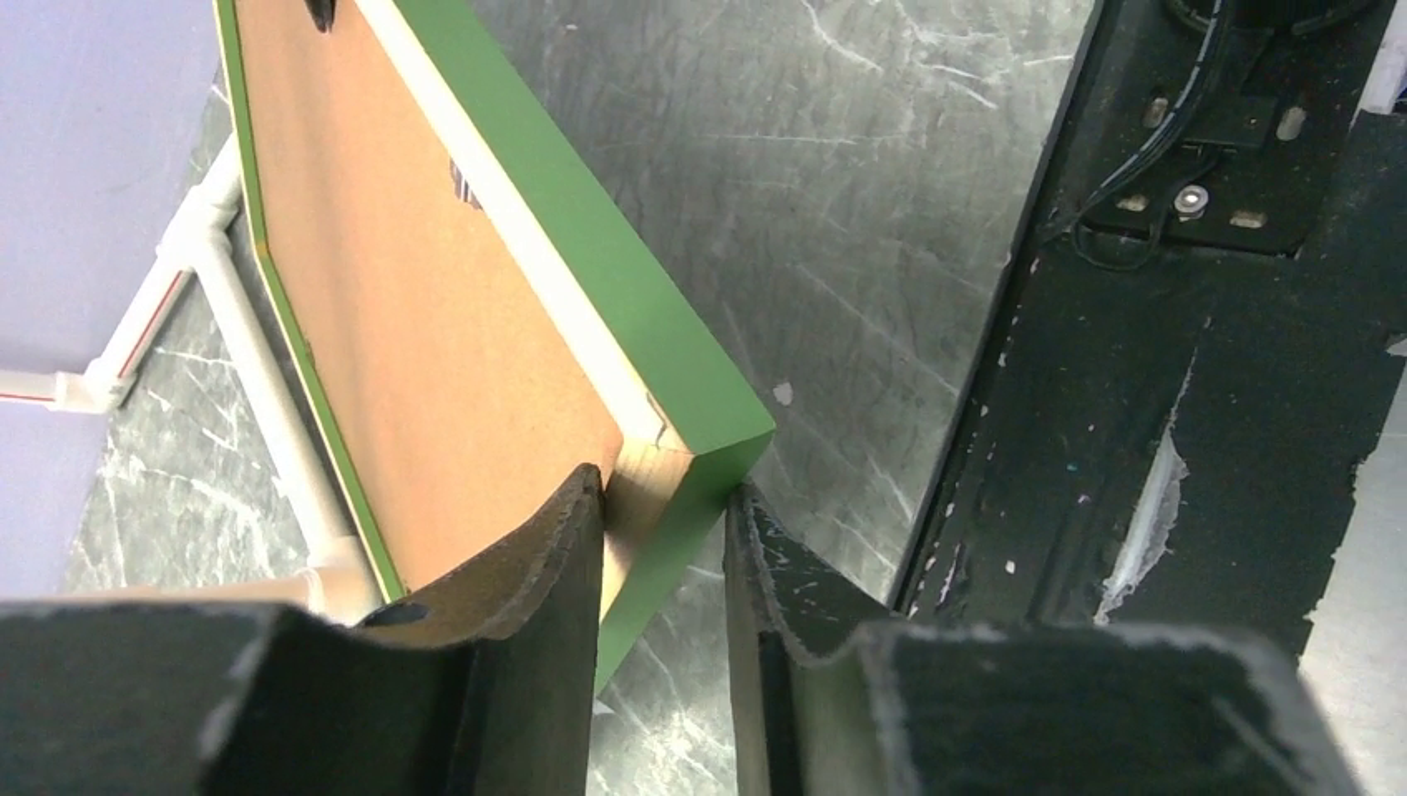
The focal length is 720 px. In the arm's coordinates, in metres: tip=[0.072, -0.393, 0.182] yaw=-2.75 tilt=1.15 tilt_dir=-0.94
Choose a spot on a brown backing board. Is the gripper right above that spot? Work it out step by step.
Brown backing board: pixel (472, 413)
Spot straight below the gripper: (875, 521)
Error right in the image ≈ -0.096 m
Error up in the image ≈ 0.029 m
Image right, in the arm's axes = (cos(yaw), sin(yaw)) = (cos(-2.75), sin(-2.75)) = (-0.924, -0.382)
Image up, in the arm's axes = (-sin(yaw), cos(yaw)) = (0.382, -0.924)
Move = error right × image right + error up × image up = -0.096 × (-0.924, -0.382) + 0.029 × (0.382, -0.924) = (0.100, 0.010) m
Goal = tip + move = (0.072, -0.393) + (0.100, 0.010) = (0.172, -0.383) m
Length of the move = √(0.100² + 0.010²) = 0.100 m
Lined up (within 0.02 m)? 0.100 ≥ 0.02, so no
